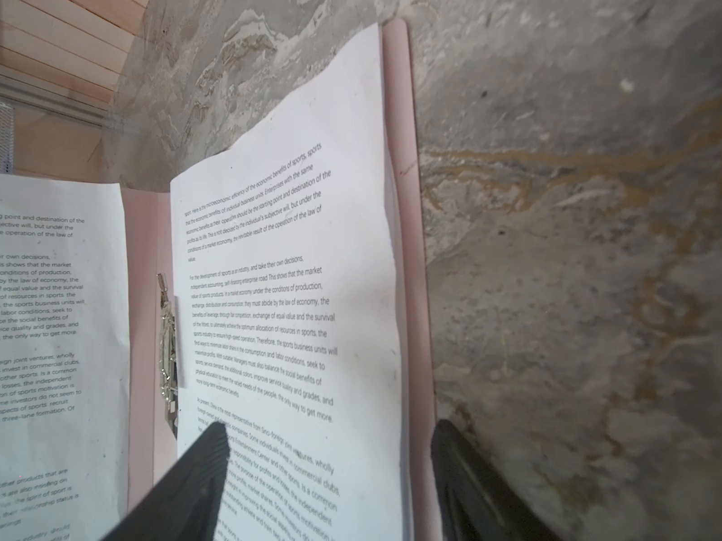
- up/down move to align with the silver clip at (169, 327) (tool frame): Down 6.8 centimeters
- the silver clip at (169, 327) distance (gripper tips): 20.4 centimeters
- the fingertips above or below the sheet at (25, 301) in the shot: Below
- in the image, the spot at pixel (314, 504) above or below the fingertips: Below
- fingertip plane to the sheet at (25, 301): 12.9 centimeters
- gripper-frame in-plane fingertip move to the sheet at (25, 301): Left 22.4 centimeters, down 3.5 centimeters
